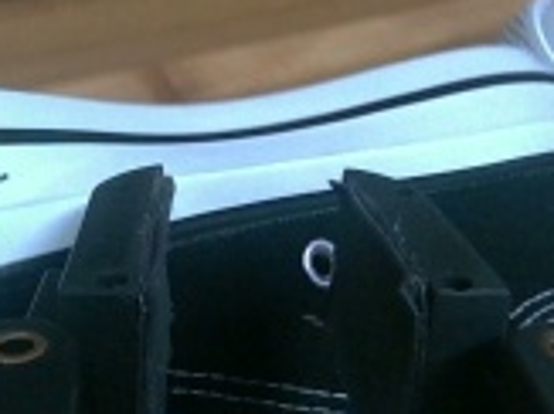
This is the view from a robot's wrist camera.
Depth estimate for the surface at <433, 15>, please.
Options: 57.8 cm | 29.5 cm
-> 29.5 cm
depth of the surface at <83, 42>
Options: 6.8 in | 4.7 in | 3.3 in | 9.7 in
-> 9.7 in
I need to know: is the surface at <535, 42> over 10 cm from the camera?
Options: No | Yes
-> Yes
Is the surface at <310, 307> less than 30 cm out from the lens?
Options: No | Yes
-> Yes
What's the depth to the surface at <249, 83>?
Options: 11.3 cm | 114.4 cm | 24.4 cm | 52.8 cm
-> 24.4 cm
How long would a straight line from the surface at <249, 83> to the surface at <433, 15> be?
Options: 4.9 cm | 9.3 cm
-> 9.3 cm
